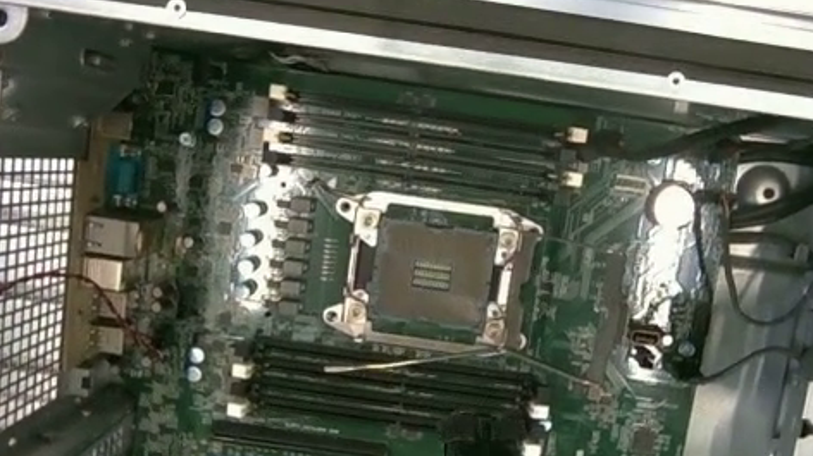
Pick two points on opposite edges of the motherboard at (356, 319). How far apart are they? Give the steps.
True size: about 30.2 cm
Edges: (94, 305), (703, 339)
Size in the image = sqrt((703 - 94)^2 + (339 - 305)^2) = 610 px
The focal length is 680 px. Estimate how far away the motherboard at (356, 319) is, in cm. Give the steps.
Distance = focal length * true size / size in the image = 680 * 30.2 / 610 = 33.7 cm
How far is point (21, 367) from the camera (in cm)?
27.9
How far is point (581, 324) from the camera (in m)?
0.34
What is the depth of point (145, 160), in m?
0.34
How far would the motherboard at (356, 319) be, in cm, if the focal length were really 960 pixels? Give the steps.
Distance = focal length * true size / size in the image = 960 * 30.2 / 610 = 47.5 cm
